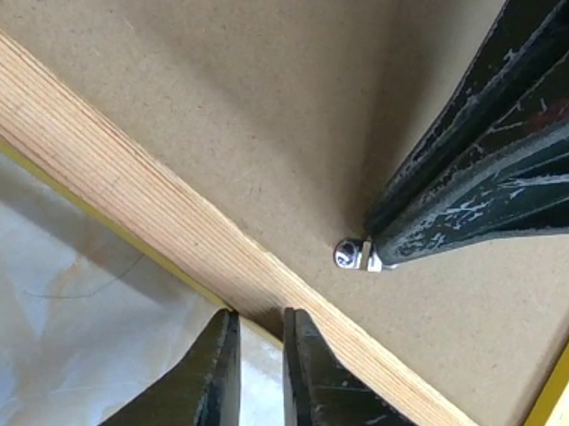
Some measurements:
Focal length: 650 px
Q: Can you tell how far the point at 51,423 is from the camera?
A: Roughly 14.0 cm.
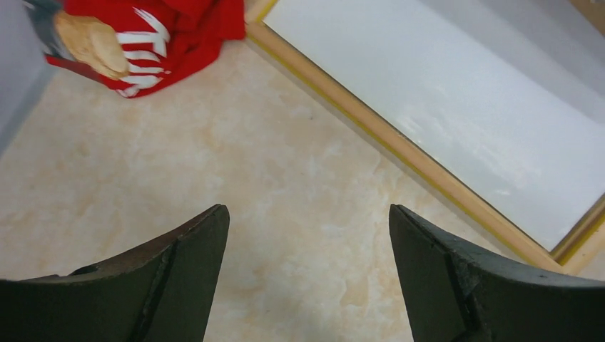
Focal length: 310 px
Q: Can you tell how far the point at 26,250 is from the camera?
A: Roughly 38.8 cm.
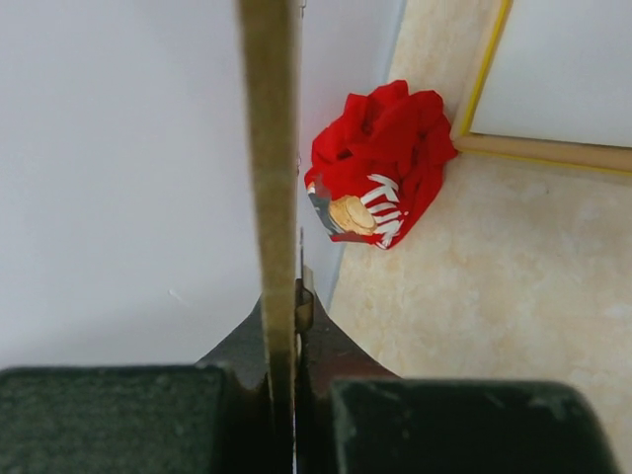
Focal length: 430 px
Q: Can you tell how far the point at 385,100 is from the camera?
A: Roughly 59.5 cm.
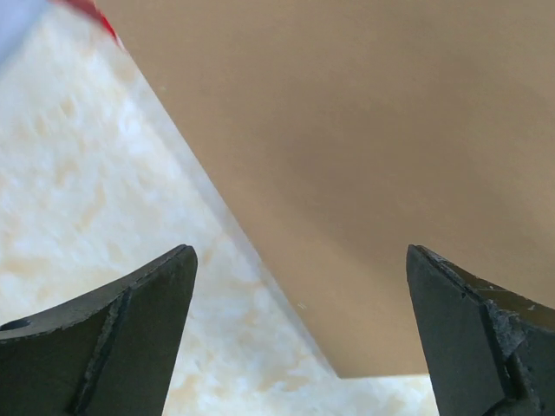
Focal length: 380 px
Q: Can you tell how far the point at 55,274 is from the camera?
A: Roughly 40.0 cm.
